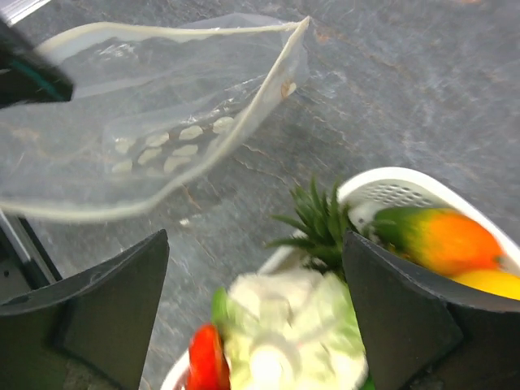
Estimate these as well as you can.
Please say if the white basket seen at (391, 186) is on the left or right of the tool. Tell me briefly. Easy: right.
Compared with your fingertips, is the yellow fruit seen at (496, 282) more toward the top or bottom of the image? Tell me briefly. The yellow fruit seen at (496, 282) is nearer the bottom of the image than the fingertips.
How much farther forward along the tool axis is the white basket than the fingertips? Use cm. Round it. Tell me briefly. Approx. 13 cm.
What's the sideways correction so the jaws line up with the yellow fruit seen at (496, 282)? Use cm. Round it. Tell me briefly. That's 17 cm right.
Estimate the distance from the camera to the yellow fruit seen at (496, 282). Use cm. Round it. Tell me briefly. Around 22 cm.
